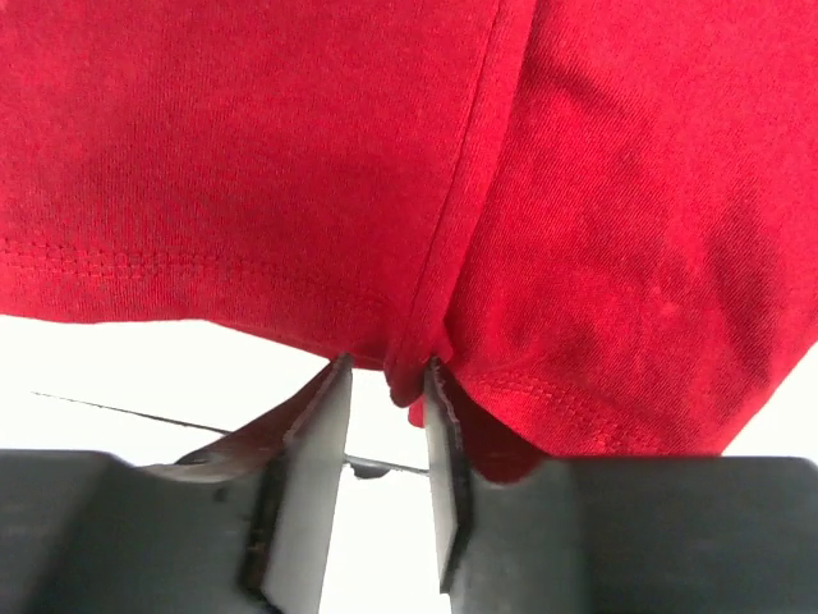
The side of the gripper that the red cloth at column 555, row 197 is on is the right.
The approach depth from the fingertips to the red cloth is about 0.7 inches.
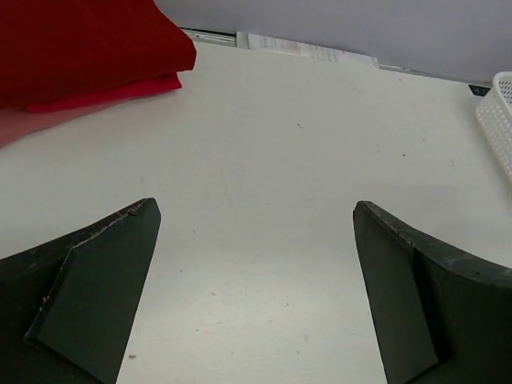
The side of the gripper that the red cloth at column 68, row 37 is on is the left.
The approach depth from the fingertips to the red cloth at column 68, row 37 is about 12.6 inches.
